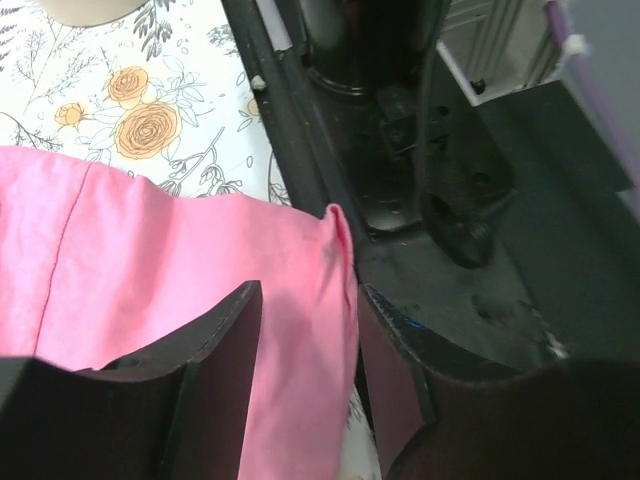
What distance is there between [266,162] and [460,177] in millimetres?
94

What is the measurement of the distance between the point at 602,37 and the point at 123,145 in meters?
0.260

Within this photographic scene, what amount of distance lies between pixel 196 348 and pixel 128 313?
0.114 m

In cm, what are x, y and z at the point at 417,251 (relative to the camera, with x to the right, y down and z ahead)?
(4.6, 0.3, 17.2)

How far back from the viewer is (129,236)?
193 mm

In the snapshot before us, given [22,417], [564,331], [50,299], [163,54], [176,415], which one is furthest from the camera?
[163,54]

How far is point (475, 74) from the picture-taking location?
3.499ft

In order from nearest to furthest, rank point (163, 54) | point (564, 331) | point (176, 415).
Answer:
point (176, 415) → point (564, 331) → point (163, 54)

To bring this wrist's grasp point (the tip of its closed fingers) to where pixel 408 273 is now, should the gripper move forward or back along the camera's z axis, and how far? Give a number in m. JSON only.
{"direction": "forward", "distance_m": 0.020}

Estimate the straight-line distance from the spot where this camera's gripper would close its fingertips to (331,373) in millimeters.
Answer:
36

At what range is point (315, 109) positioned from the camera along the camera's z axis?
0.206m

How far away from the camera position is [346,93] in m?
0.197

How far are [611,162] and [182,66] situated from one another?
0.232m

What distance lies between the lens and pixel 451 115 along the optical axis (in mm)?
188

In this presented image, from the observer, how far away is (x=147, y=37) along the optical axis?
250mm

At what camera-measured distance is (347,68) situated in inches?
7.32

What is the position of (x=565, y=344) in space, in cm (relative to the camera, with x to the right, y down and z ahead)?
(9.7, 3.8, 14.8)

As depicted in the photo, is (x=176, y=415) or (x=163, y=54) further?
(x=163, y=54)

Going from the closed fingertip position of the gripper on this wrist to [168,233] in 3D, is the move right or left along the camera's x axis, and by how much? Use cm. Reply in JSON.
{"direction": "left", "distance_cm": 6.8}

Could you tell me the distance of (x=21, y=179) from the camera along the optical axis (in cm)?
21.5

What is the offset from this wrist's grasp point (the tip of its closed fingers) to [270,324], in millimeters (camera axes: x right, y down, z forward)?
(-16, 16, 17)

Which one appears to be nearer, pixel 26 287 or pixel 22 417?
pixel 22 417

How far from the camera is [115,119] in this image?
0.748 feet

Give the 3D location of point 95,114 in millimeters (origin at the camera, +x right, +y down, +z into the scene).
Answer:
(-129, -77, 232)

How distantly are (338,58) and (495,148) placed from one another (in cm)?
8.4

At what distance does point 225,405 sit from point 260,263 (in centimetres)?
9.9
